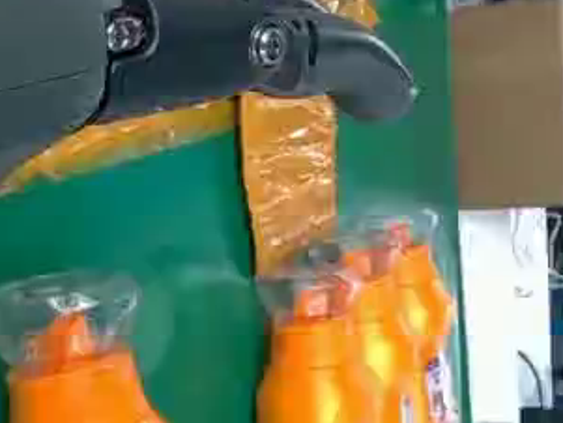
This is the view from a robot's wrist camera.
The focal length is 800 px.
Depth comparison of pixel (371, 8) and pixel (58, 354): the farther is pixel (371, 8).
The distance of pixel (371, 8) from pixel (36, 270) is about 41.2 cm.
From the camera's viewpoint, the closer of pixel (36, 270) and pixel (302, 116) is pixel (36, 270).
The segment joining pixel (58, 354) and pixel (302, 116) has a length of 28.0 cm.
